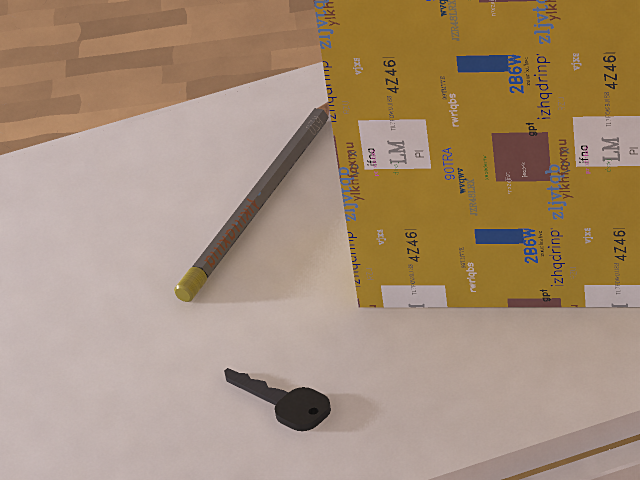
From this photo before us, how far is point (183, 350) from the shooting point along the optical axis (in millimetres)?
950

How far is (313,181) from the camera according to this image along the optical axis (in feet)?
3.380

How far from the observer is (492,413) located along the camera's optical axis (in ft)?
2.943

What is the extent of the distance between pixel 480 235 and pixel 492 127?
5.4 cm

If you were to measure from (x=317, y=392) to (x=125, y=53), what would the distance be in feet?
3.518

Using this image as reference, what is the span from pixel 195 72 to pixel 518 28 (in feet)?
3.517

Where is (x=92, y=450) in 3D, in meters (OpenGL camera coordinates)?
(-0.089, -0.082, -0.909)

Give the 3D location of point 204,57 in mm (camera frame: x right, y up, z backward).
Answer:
(-96, 152, -1931)

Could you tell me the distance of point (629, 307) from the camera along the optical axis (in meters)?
0.936

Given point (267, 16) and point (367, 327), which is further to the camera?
point (267, 16)

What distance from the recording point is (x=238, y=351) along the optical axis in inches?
37.20

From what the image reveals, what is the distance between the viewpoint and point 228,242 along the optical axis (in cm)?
99.3

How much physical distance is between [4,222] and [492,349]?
0.241 m

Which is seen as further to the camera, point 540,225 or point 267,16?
point 267,16

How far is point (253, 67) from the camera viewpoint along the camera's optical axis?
191.0cm

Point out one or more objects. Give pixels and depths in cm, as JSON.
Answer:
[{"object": "pencil", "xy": [251, 205], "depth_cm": 100.9}]

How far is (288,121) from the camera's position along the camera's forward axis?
106.9cm

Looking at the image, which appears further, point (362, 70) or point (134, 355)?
point (134, 355)
